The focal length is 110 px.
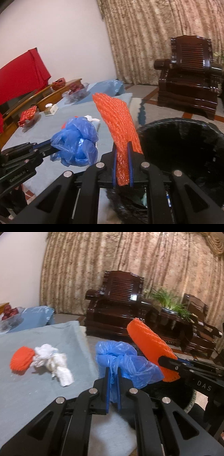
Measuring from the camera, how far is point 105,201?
0.172 metres

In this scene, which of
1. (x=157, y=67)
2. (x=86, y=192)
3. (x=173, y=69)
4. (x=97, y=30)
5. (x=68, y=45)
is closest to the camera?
(x=86, y=192)

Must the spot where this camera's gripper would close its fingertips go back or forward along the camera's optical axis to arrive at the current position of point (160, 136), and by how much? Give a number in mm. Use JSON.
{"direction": "forward", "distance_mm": 184}

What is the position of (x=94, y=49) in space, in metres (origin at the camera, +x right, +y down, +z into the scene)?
(-0.426, -1.435, 2.106)

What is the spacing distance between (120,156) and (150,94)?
1.810 metres

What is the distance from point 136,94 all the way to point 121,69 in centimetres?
100.3

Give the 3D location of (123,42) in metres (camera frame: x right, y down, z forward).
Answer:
(0.217, -1.628, 2.071)

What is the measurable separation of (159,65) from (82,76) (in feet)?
5.069

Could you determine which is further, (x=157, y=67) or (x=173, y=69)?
(x=173, y=69)

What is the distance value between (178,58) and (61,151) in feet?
6.004

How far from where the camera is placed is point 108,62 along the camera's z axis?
2448 millimetres

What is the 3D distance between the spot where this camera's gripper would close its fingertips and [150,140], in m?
0.219

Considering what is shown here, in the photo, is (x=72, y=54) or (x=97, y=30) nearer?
(x=72, y=54)

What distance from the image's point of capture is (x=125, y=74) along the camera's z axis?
2.542m

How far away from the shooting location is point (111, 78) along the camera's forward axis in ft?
8.670

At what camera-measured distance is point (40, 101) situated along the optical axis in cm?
127.7

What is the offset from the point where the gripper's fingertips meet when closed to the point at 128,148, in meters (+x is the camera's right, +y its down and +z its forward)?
(0.003, -0.006, -0.025)

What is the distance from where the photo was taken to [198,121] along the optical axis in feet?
0.813

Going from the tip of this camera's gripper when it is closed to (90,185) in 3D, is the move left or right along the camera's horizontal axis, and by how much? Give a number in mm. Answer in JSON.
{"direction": "left", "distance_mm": 29}

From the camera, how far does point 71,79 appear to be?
1928 millimetres

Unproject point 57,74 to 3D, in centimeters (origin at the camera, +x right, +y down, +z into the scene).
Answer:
(-101.7, -69.5, 169.9)

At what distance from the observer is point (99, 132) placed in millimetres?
403

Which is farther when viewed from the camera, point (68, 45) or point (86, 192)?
point (68, 45)

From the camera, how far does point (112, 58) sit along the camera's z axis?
2.515 meters

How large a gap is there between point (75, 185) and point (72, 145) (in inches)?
3.36

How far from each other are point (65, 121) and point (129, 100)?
0.387m

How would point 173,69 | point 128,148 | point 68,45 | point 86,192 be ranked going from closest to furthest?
point 86,192
point 128,148
point 173,69
point 68,45
